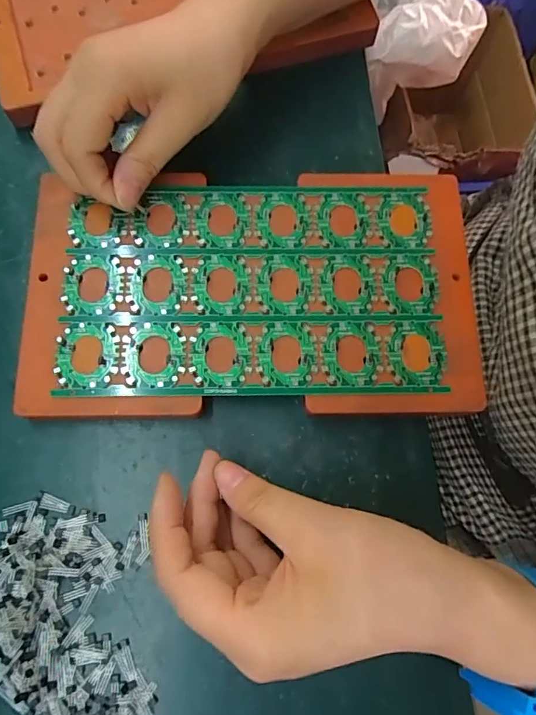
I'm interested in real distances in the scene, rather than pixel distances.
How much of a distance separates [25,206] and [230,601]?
24.5 centimetres

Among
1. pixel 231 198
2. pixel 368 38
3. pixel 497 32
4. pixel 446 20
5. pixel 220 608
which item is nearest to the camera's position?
pixel 220 608

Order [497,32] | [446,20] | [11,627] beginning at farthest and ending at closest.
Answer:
1. [497,32]
2. [446,20]
3. [11,627]

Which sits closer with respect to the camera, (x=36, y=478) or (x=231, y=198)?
(x=36, y=478)

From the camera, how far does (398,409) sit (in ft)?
0.785

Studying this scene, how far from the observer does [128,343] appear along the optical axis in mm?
242

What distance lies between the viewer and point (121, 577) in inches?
8.92

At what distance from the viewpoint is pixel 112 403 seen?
235 millimetres

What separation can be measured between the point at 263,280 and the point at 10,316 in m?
0.142

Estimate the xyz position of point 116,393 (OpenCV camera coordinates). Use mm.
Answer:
(-77, 18, 235)

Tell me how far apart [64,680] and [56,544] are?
6.0 centimetres

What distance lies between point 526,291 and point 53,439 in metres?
0.238

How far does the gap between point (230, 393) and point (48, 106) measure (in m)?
0.168

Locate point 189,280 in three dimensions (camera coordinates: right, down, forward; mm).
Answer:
(-42, -42, 252)

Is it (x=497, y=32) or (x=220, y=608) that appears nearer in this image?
(x=220, y=608)

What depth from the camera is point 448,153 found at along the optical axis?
811 millimetres

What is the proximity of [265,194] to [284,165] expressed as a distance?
0.125ft

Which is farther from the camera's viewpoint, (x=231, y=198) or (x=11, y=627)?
(x=231, y=198)

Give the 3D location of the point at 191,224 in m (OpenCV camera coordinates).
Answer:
(-0.043, -0.074, 0.262)

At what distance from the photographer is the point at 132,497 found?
0.237m

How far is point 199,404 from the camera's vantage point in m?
0.236

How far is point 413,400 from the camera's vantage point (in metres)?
0.239

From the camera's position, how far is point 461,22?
69.9 cm
